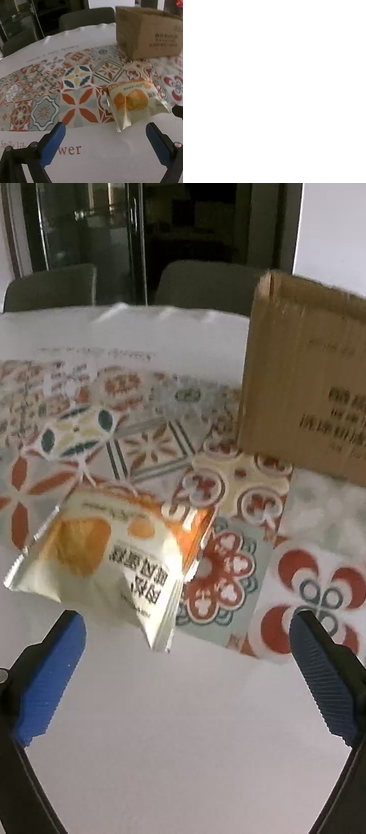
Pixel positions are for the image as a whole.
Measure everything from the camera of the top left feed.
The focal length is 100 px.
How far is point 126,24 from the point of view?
0.242 meters

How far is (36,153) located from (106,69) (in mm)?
266

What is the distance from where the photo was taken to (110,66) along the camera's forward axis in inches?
11.53

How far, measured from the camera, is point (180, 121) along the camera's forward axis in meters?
0.159

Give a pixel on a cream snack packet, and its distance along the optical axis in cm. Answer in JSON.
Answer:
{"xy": [134, 103], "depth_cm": 16.5}

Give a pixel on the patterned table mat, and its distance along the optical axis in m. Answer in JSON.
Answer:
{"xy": [76, 84], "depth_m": 0.274}

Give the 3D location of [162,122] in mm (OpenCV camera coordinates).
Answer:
(144, 64, 172)

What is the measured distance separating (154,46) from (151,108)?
0.207 m

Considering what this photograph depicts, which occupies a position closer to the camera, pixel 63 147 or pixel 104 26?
pixel 63 147

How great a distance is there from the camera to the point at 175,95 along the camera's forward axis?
0.657 ft

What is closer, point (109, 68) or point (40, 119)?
point (40, 119)

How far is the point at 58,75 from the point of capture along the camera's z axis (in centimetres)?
30.9

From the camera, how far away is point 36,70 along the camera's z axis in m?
0.354

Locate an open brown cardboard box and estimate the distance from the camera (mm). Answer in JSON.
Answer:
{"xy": [151, 33], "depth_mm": 214}

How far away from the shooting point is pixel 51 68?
338 mm

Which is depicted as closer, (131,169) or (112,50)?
(131,169)

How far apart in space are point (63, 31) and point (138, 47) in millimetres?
509

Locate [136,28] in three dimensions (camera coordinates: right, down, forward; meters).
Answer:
(0.104, -0.159, 0.206)

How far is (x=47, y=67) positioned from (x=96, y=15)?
0.468m

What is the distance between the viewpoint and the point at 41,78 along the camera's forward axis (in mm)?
319
